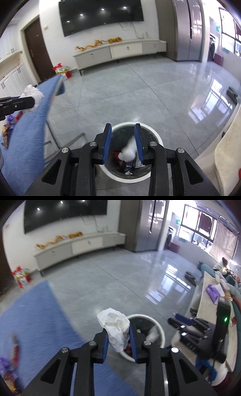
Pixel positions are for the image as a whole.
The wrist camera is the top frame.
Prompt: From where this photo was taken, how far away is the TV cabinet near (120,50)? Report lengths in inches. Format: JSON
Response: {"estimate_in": 56.1}

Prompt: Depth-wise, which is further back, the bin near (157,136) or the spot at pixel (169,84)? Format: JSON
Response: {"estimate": "spot at pixel (169,84)"}

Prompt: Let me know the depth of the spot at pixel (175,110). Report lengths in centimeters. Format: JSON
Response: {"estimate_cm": 69.2}

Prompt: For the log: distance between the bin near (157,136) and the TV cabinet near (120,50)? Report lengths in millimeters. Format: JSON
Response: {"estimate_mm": 1518}

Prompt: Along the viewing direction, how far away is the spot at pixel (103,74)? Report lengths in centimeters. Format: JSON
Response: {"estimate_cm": 137.3}

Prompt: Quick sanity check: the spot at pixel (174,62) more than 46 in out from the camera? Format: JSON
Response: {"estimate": true}

